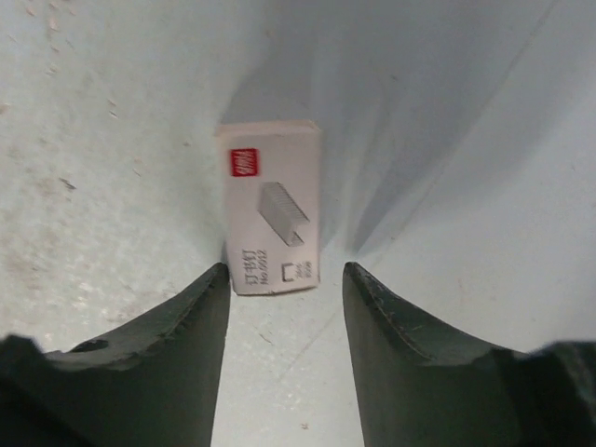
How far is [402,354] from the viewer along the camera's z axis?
0.232 feet

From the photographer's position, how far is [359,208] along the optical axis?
0.480 feet

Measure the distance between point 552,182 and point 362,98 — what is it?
0.08m

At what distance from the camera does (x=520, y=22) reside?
0.409ft

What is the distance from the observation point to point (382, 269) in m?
0.16

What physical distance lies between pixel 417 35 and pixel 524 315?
0.440ft

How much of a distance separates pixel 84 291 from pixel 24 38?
3.38 inches

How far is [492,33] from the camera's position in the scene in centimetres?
12.5

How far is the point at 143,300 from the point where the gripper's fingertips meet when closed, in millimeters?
55

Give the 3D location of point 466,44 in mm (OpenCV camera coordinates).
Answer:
(52, -56, 125)

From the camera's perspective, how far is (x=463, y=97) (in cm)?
13.3

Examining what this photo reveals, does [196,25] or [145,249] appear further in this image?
[145,249]

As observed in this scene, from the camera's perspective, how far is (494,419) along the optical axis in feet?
0.15

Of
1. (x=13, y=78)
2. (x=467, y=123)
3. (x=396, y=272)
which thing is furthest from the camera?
(x=396, y=272)

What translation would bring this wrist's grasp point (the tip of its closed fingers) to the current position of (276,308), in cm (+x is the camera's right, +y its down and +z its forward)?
(-0.4, 1.6, 1.3)

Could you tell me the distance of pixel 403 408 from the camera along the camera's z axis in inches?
2.77

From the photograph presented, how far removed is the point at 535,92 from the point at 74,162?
15.3 cm

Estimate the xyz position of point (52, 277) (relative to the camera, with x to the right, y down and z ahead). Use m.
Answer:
(-0.089, 0.020, 0.142)

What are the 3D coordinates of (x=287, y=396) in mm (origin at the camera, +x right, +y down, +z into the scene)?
(-5, 81, 187)

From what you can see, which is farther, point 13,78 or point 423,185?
point 423,185

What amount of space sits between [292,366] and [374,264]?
0.06 metres

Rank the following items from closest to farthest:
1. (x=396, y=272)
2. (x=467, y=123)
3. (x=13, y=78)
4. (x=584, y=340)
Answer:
1. (x=13, y=78)
2. (x=467, y=123)
3. (x=396, y=272)
4. (x=584, y=340)

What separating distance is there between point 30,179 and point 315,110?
9.4cm

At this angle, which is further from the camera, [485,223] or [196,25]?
[485,223]

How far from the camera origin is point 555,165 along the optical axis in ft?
0.49

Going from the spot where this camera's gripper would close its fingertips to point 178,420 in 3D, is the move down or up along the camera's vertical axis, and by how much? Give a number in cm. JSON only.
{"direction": "down", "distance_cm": 2.2}

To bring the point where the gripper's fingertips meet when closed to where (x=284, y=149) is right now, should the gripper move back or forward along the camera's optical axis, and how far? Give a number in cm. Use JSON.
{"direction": "back", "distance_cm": 3.2}
